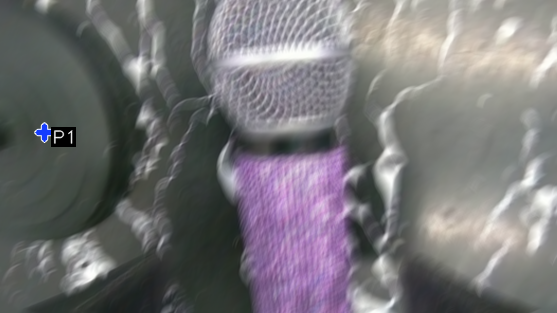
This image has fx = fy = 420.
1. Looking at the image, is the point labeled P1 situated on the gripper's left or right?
Left
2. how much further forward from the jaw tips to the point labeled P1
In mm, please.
57 mm
